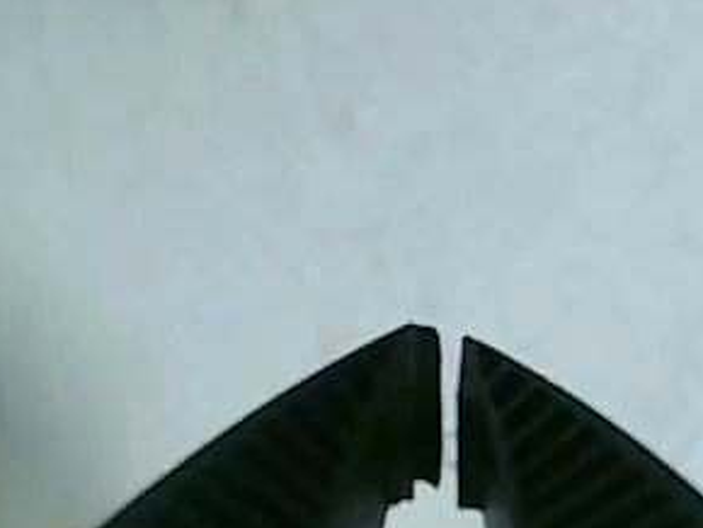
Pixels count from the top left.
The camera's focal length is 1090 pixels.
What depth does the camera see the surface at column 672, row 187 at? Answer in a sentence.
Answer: In this image, the depth of the surface at column 672, row 187 is roughly 216 mm.
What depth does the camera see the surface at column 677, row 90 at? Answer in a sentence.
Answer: In this image, the depth of the surface at column 677, row 90 is roughly 212 mm.
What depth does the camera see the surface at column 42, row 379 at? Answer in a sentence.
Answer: In this image, the depth of the surface at column 42, row 379 is roughly 222 mm.
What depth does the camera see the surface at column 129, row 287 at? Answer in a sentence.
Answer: In this image, the depth of the surface at column 129, row 287 is roughly 219 mm.
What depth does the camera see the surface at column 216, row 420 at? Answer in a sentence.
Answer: In this image, the depth of the surface at column 216, row 420 is roughly 225 mm.
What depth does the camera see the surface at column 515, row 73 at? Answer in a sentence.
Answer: In this image, the depth of the surface at column 515, row 73 is roughly 211 mm.
